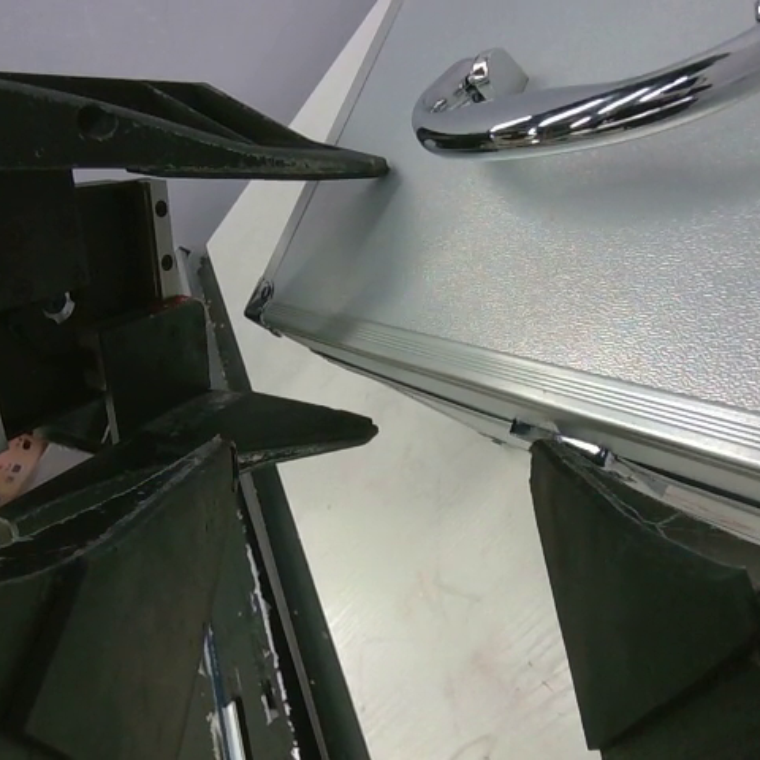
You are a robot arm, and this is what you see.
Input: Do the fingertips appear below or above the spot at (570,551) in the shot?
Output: above
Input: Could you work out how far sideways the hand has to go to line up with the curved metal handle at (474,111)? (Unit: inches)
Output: 0.9 in to the right
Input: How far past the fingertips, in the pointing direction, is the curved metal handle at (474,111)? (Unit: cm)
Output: 6.0 cm
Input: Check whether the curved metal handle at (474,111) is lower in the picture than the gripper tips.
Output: no
